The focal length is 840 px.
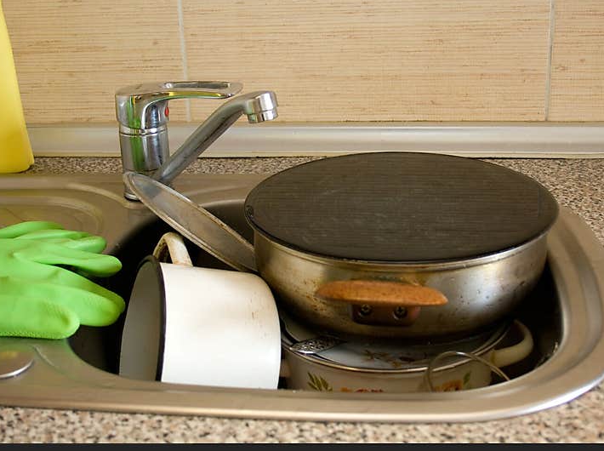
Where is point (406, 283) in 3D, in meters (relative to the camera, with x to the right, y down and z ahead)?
(0.08, 0.05, 0.68)

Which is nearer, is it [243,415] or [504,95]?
[243,415]

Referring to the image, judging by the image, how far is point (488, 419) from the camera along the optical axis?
0.57 meters

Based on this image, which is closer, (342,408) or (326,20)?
(342,408)

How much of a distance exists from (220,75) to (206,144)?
0.26m

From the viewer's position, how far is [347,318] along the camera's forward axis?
0.71m

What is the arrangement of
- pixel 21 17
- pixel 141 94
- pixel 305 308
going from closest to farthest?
pixel 305 308 < pixel 141 94 < pixel 21 17

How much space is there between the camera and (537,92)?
3.57 ft

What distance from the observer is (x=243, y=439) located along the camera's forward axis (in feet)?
1.85

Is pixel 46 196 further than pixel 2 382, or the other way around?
pixel 46 196

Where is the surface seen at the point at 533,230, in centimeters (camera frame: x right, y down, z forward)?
(20, 0, 73)

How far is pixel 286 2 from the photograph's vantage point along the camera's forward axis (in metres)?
1.09

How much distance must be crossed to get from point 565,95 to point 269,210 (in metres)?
0.50

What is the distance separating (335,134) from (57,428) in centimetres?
64

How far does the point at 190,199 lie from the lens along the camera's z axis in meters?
1.01

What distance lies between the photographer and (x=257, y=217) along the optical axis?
0.77 m

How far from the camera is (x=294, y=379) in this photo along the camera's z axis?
30.3 inches

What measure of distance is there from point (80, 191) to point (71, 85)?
0.18 metres

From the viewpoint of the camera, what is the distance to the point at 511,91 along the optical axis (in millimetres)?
1093

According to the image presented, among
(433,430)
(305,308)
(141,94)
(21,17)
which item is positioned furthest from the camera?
(21,17)

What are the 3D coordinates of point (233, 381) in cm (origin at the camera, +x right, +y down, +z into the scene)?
(-6, 13, 70)

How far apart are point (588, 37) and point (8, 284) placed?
2.47 ft
